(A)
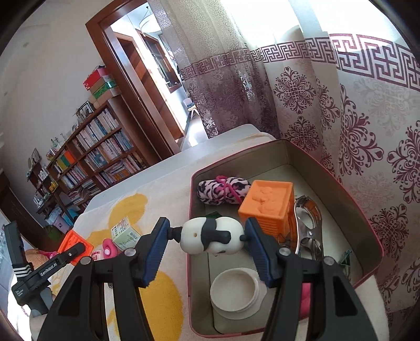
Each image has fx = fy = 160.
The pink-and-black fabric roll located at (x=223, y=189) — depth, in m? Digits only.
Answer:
0.237
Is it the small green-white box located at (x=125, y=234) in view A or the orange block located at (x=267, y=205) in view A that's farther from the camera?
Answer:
small green-white box
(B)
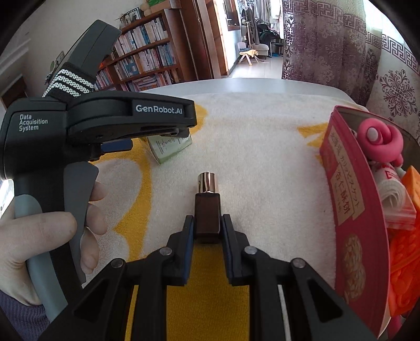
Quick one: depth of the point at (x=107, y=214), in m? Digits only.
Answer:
0.154
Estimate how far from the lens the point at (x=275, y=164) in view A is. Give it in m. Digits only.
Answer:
0.276
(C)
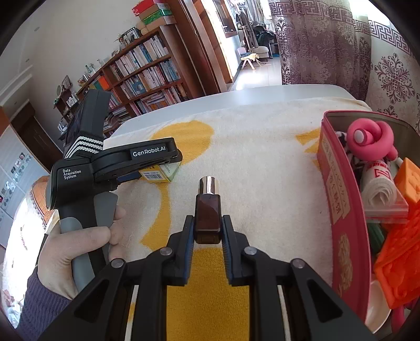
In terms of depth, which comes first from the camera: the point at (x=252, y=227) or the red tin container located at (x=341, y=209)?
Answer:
red tin container located at (x=341, y=209)
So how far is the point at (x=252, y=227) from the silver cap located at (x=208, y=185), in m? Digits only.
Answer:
0.059
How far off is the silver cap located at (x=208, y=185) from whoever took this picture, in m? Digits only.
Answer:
0.135
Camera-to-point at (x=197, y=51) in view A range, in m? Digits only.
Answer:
0.379
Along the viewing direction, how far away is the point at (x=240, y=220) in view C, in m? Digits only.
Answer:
0.153
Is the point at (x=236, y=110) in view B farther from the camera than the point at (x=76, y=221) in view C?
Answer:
Yes
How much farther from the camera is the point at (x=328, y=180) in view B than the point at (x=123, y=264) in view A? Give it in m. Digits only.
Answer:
0.063
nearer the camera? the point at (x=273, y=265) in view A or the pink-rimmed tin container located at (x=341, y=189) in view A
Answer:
point at (x=273, y=265) in view A
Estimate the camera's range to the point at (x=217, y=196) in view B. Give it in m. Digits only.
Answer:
0.125
